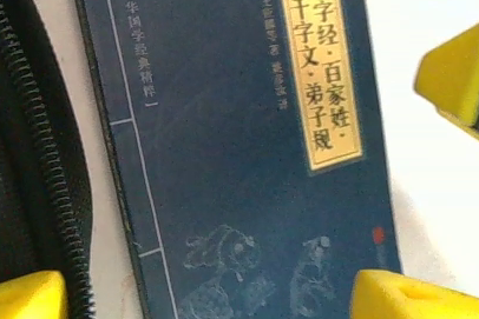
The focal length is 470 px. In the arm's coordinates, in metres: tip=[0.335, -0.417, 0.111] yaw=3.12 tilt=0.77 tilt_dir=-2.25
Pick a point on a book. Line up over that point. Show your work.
Book: pixel (225, 171)
Going straight down, the gripper lands at: (91, 242)
Offset right in the image ≈ 0.051 m
Offset up in the image ≈ 0.024 m
Image right, in the arm's axes = (cos(yaw), sin(yaw)) = (cos(3.12), sin(3.12)) = (-1.000, 0.022)
Image up, in the arm's axes = (-sin(yaw), cos(yaw)) = (-0.022, -1.000)
Move = offset right × image right + offset up × image up = 0.051 × (-1.000, 0.022) + 0.024 × (-0.022, -1.000) = (-0.052, -0.023) m
Goal = tip + move = (0.335, -0.417) + (-0.052, -0.023) = (0.283, -0.440) m
Distance to move = √((-0.052)² + (-0.023)²) = 0.057 m
Lined up before the move (within 0.02 m)? 0.057 ≥ 0.02, so no
